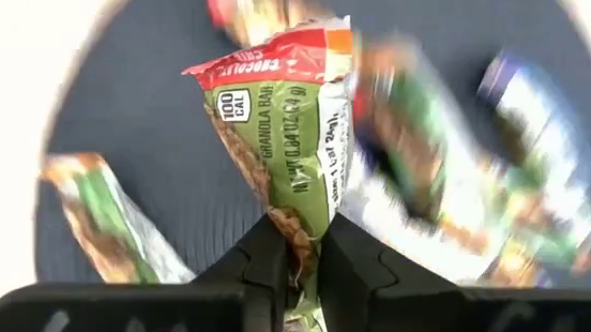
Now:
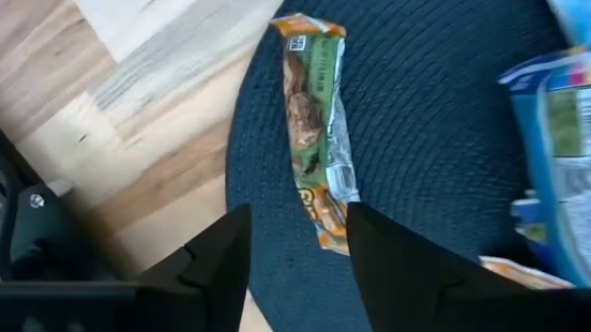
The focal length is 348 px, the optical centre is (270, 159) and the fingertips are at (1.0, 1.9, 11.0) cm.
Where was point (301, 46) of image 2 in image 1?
[75, 191]
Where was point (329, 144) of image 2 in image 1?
[152, 265]
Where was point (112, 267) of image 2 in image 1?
out of view
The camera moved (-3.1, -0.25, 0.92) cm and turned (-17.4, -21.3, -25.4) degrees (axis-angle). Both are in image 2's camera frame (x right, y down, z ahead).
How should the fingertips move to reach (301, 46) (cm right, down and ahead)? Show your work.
In image 1: (75, 191)
Lens distortion: small
With the camera's turn undone = (75, 191) rotated by (17.4, 21.3, 25.4) degrees = (240, 35)
Parallax in x = 240 - 301 = -61 px
Pixels from centre = 240 - 270 = -30 px
Depth = (focal length × move right - pixels from centre × move ahead) / parallax = (348 × (-3.1) - (-30) × 0.92) / (-61) = (-1078.8 - (-27.6)) / (-61) = -1051.2 / (-61) = 17.2 cm
Right of the camera = (x - centre x) × depth / focal length = (301 - 270) × 17.2 / 348 = 1.5 cm
Down from the camera = (y - centre y) × depth / focal length = (46 - 159) × 17.2 / 348 = -5.6 cm
Offset = (right, down, depth) - fingertips = (1.5, -5.6, 17.2) - (1.0, 1.9, 11.0) = (0.5, -7.5, 6.2) cm
Between the fingers? no
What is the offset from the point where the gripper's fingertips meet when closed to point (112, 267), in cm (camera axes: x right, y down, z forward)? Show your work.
In image 1: out of view, so can't triangulate
Estimated depth ≈ 27.1 cm
Right of the camera = (x - centre x) × depth / focal length = (112 - 270) × 27.1 / 348 = -12.3 cm
Down from the camera = (y - centre y) × depth / focal length = (267 - 159) × 27.1 / 348 = 8.4 cm
Offset = (right, down, depth) - fingertips = (-12.3, 8.4, 27.1) - (1.0, 1.9, 11.0) = (-13.3, 6.5, 16.1) cm
Between the fingers? no
